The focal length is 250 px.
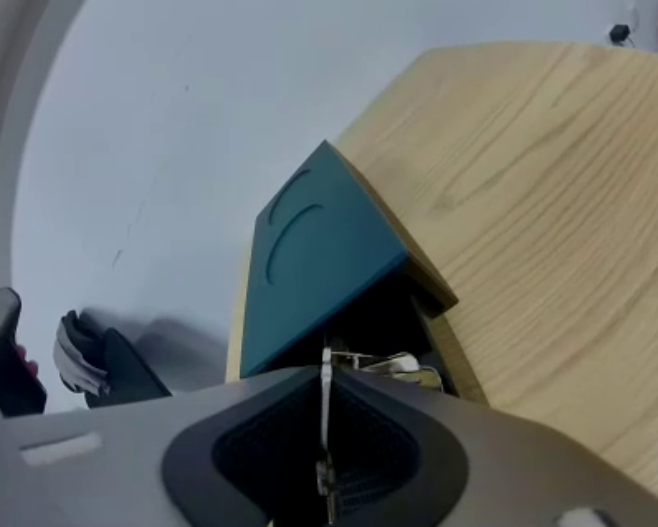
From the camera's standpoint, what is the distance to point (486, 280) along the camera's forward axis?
14.2 cm

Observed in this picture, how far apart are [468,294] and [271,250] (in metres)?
0.172

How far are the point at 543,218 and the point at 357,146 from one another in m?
0.312

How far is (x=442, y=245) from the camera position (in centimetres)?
17.9

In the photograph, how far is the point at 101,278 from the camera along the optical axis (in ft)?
1.816

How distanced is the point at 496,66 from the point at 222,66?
43.8 cm

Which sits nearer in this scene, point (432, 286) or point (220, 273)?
point (432, 286)

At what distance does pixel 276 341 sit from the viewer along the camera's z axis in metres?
0.156

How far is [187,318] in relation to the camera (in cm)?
69.1

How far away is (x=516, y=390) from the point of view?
102 millimetres

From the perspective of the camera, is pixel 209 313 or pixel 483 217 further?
pixel 209 313

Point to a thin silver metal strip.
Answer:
(326,395)

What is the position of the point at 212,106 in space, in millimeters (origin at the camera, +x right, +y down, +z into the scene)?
(-220, -294, 394)

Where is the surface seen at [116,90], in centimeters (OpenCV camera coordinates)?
(-40.8, -32.8, 32.5)

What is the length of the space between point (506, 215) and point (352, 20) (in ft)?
1.530

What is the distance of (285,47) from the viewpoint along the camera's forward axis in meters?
0.356

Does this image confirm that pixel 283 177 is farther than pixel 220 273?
No

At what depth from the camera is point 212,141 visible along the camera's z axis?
433 mm
